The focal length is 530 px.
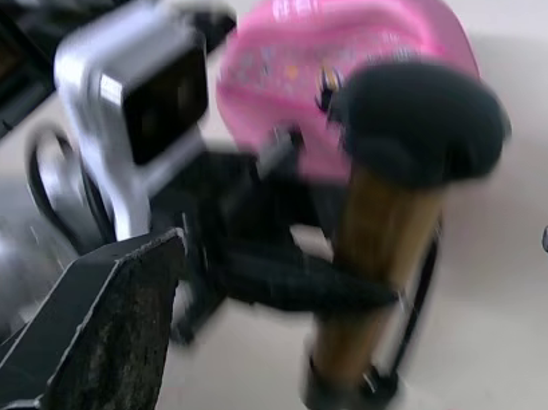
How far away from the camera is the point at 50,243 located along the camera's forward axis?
10.19 inches

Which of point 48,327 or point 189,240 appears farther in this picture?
point 189,240

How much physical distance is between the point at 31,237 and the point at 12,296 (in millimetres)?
34

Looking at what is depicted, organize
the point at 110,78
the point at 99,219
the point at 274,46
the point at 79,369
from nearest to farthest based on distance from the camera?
the point at 79,369
the point at 110,78
the point at 99,219
the point at 274,46

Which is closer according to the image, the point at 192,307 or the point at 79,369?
the point at 79,369

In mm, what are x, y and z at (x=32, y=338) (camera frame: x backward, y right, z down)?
(-64, -29, 16)

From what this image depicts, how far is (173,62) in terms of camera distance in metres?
0.18

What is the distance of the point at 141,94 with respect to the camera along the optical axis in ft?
0.57

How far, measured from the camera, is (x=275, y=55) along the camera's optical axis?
356 mm

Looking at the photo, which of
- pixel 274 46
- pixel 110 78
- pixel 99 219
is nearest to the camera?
pixel 110 78

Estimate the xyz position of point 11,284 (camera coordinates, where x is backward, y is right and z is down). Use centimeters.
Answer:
(-26.3, -12.7, 3.9)

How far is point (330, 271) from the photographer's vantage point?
6.57 inches

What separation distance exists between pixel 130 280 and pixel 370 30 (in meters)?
0.27

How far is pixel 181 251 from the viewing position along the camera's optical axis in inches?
4.16

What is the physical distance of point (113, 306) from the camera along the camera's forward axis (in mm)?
72

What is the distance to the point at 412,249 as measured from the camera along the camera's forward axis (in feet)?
0.51

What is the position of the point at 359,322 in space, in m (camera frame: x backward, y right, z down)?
(-0.184, 0.031, 0.041)

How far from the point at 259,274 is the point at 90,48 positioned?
0.09 meters

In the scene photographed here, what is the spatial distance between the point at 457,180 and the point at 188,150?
118 millimetres

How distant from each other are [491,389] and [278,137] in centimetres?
18.5

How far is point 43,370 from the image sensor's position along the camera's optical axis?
0.196 feet

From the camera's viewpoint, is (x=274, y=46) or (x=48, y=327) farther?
(x=274, y=46)

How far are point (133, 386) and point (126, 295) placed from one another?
0.01m
